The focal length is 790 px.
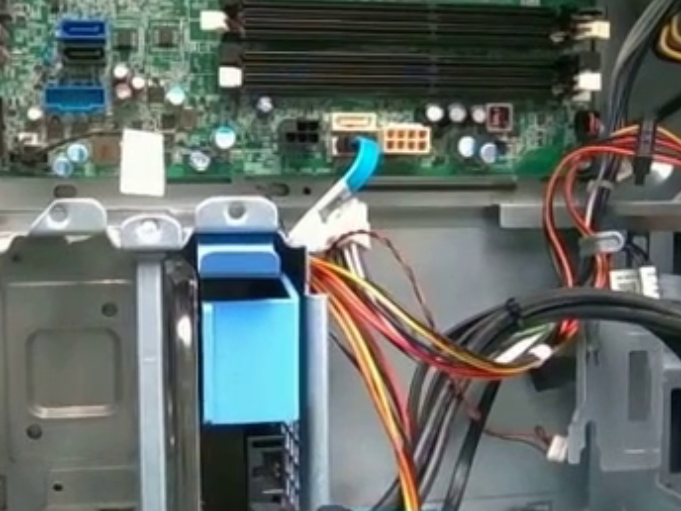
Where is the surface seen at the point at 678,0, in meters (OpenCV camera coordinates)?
(0.135, -0.103, 0.331)

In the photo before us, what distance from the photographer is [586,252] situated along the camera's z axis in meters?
0.322

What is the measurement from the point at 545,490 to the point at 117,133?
243 millimetres

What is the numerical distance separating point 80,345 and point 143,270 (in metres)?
0.164

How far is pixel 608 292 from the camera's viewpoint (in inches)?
10.97

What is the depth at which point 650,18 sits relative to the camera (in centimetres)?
33.8

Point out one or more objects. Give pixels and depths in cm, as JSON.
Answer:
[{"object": "disk", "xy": [250, 341], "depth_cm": 16.6}]

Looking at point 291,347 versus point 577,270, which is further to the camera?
point 577,270

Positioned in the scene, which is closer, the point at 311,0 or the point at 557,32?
the point at 311,0

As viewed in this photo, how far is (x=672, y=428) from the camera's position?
0.366 m

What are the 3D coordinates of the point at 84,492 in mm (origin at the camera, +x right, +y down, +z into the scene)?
(-105, 97, 311)

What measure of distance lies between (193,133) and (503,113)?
12.6 cm

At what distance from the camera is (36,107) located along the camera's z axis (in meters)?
0.279

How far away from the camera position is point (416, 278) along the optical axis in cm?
34.0

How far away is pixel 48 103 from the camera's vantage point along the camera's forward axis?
283mm

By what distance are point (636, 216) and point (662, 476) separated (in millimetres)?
99

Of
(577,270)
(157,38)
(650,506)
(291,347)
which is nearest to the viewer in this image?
(291,347)

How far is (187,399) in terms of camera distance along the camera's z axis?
17.0cm
